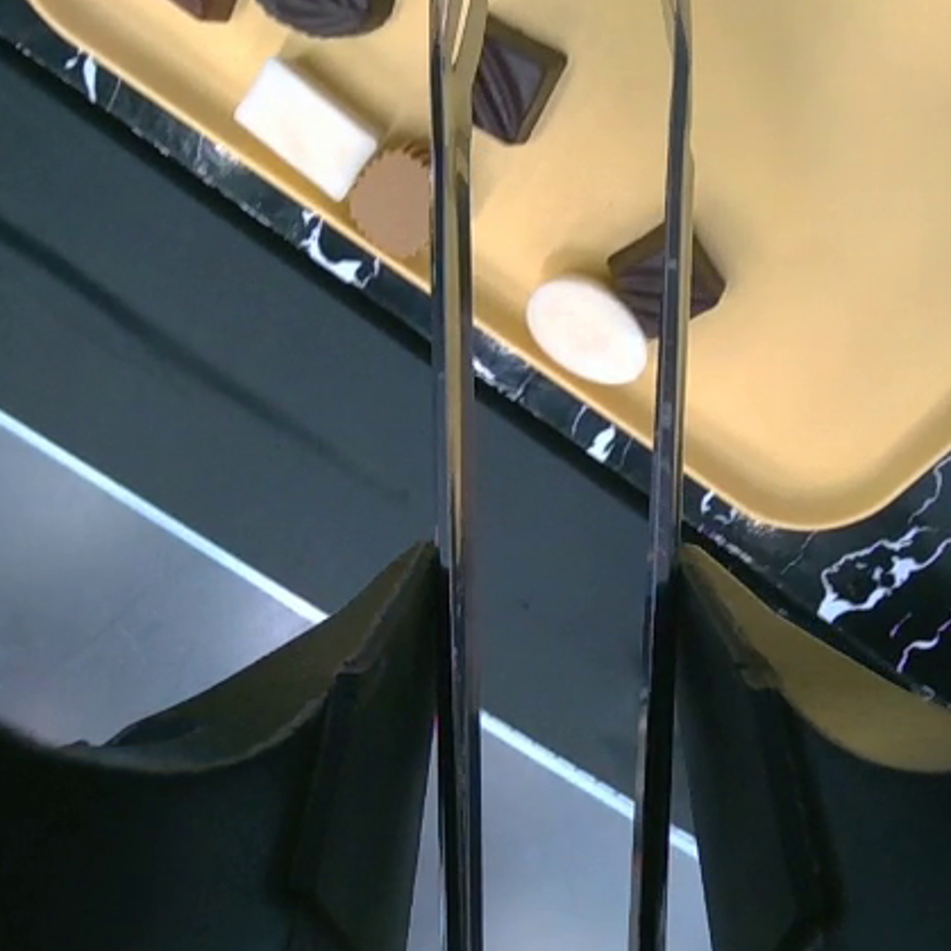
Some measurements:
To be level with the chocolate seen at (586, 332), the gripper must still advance 112 millimetres.
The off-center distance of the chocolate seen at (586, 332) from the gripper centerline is 8 millimetres right.
